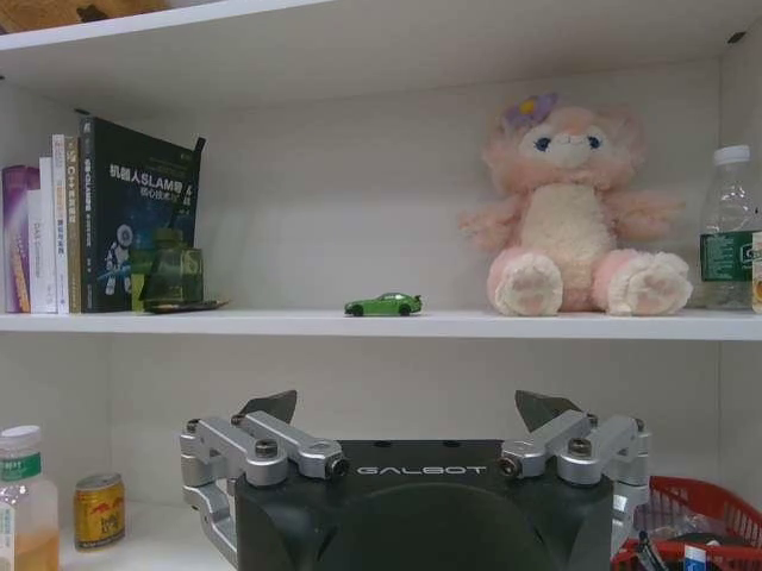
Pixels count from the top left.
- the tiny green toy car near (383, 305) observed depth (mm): 487
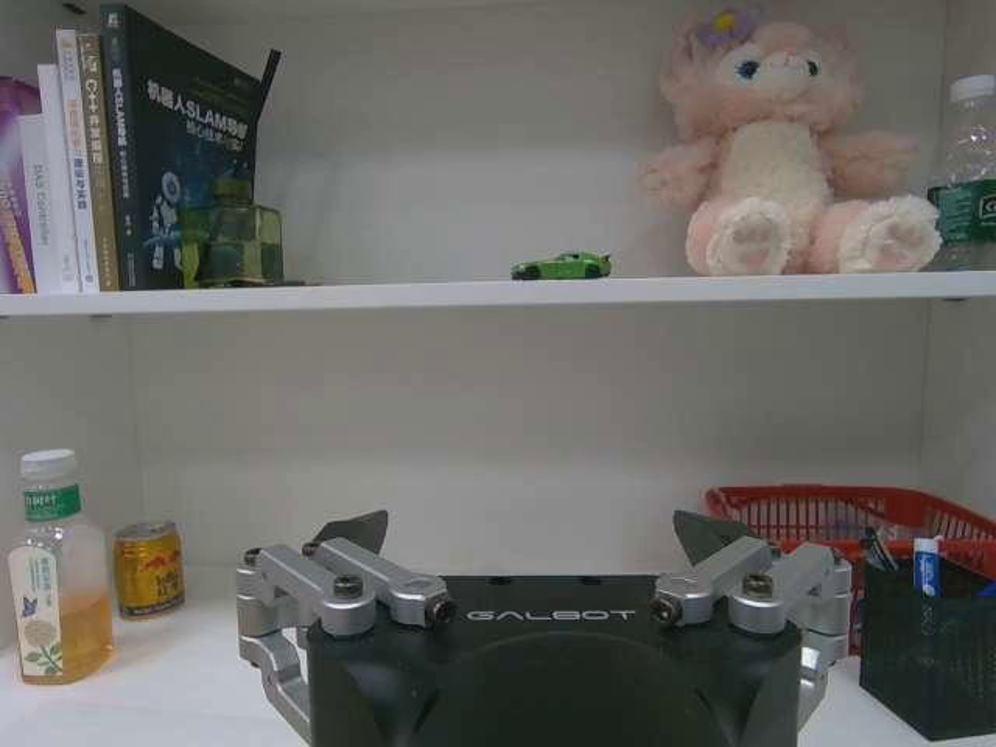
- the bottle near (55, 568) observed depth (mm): 526
